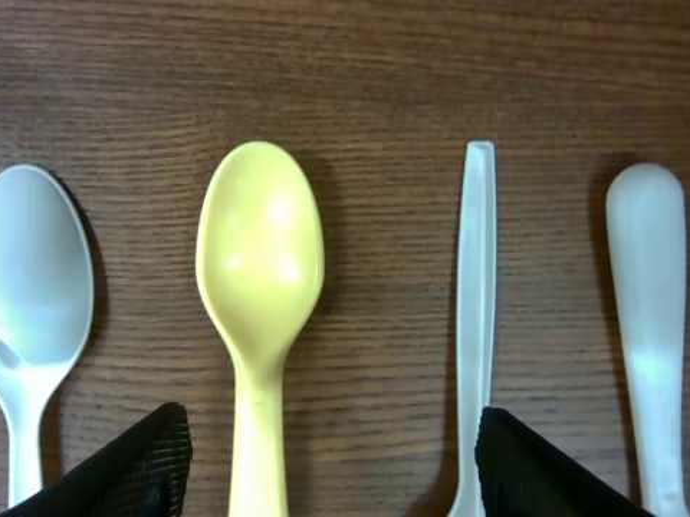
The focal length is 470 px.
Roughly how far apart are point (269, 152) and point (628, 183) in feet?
0.324

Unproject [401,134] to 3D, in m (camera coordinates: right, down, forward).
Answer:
(0.016, -0.035, 0.131)

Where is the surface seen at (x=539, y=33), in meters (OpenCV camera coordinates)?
(0.055, -0.064, 0.133)

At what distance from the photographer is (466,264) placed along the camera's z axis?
0.134m

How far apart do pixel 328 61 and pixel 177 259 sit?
0.225ft

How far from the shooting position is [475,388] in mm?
137

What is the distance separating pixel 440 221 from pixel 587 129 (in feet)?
0.166

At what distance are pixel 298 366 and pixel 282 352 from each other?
1.1 centimetres

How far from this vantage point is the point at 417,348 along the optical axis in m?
0.135

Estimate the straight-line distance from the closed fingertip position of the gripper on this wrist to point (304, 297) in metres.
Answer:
0.036

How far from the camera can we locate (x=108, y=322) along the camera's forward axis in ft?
0.414

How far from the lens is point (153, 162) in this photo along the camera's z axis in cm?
12.5

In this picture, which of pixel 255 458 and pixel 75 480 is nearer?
pixel 75 480

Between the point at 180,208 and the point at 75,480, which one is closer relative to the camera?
the point at 75,480

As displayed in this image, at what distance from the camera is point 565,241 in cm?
13.8

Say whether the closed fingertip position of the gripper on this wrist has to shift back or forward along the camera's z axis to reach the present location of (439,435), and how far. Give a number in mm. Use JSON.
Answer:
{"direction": "forward", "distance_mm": 43}

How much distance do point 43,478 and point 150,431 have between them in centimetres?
8.0

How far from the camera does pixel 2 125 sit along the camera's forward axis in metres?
0.120

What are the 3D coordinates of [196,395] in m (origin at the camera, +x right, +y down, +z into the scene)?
(-0.042, 0.039, 0.130)

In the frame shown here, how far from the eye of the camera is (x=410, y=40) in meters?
0.129

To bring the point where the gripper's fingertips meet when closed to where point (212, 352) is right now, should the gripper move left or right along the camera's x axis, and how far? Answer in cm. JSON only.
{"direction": "left", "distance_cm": 3.4}

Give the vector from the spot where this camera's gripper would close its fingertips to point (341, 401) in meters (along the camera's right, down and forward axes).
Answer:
(0.002, 0.007, 0.039)

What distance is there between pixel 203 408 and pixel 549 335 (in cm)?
10.3

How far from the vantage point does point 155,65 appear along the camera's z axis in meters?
0.123
